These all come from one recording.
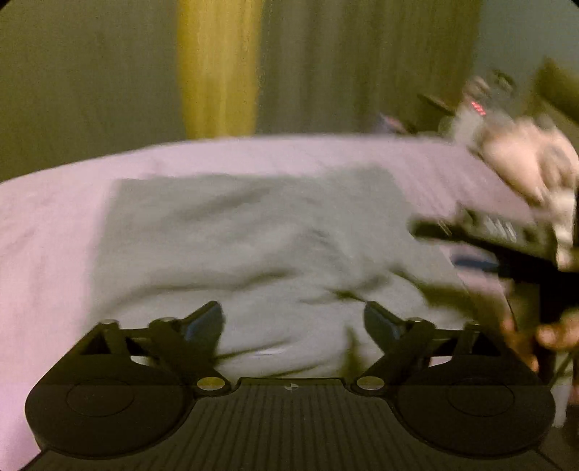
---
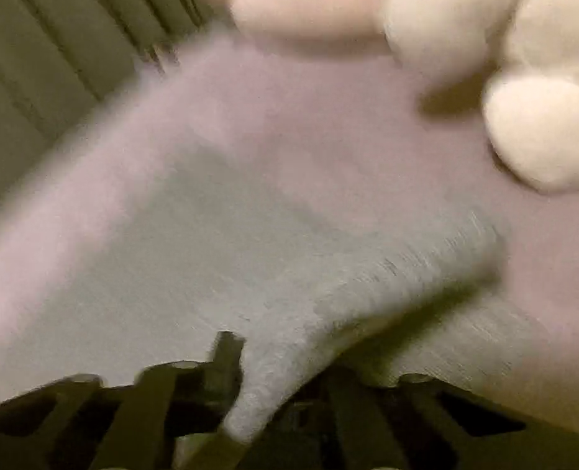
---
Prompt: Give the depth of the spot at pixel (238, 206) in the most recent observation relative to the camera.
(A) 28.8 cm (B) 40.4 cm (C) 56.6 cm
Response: A

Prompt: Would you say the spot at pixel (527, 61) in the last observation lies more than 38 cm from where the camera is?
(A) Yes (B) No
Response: B

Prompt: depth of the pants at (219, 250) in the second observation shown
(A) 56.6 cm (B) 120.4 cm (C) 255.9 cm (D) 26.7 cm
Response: D

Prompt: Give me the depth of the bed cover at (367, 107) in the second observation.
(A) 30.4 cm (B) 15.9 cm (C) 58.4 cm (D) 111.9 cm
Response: A

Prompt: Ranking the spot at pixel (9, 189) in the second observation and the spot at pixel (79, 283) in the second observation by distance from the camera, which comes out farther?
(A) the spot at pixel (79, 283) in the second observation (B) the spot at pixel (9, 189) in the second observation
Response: B

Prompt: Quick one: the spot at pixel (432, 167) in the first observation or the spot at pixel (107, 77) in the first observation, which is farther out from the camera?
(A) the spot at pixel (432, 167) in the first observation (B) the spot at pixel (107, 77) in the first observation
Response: B

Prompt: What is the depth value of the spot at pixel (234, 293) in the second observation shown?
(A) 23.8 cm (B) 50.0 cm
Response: A

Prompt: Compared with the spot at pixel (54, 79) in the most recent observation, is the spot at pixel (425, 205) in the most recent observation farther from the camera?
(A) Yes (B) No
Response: B

